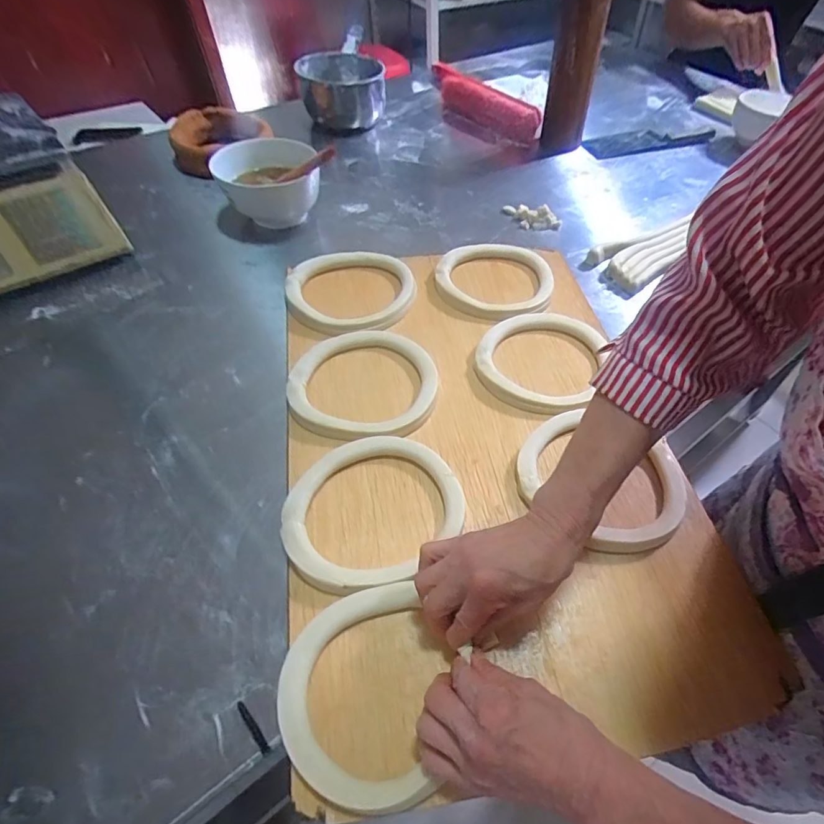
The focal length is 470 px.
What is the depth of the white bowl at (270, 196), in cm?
69.4
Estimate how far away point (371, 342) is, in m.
0.516
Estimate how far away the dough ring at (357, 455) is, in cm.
43.7
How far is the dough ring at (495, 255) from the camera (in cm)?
64.3
